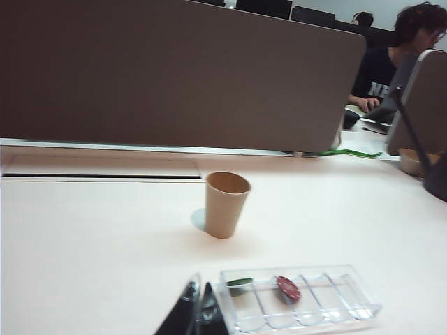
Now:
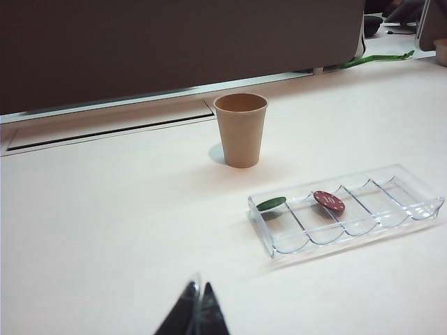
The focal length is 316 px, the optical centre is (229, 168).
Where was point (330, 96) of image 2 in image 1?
[305, 182]
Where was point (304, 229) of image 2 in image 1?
[263, 313]
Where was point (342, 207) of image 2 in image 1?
[298, 296]
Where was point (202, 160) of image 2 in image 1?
[183, 223]
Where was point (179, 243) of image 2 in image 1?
[152, 305]
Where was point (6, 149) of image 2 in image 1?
[2, 174]
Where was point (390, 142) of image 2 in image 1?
[348, 238]
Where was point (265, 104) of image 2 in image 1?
[249, 189]
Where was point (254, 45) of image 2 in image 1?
[248, 123]
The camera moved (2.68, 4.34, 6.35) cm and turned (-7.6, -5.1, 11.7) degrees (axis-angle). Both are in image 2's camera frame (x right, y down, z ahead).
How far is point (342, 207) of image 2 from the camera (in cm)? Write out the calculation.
Match in image 1: (298, 296)
Lens distortion: small
Without the rotation = (298, 296) rotated by (7.6, 5.1, -11.7) degrees = (345, 233)
Disparity in y = 233 − 207 = 26 px
Pixels from centre = 233 − 168 = 65 px
Depth = (focal length × move down − pixels from centre × move ahead) ÷ disparity = (316 × 4.34 − 65 × 6.35) ÷ 26 = (1371.44 − 412.75) ÷ 26 = 958.69 ÷ 26 = 36.9 cm
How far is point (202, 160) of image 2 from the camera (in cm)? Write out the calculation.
Match in image 1: (183, 223)
Lens distortion: small
Without the rotation = (183, 223) rotated by (7.6, 5.1, -11.7) degrees = (219, 186)
Disparity in y = 186 − 160 = 26 px
Pixels from centre = 186 − 168 = 18 px
Depth = (focal length × move down − pixels from centre × move ahead) ÷ disparity = (316 × 4.34 − 18 × 6.35) ÷ 26 = (1371.44 − 114.3) ÷ 26 = 1257.14 ÷ 26 = 48.4 cm
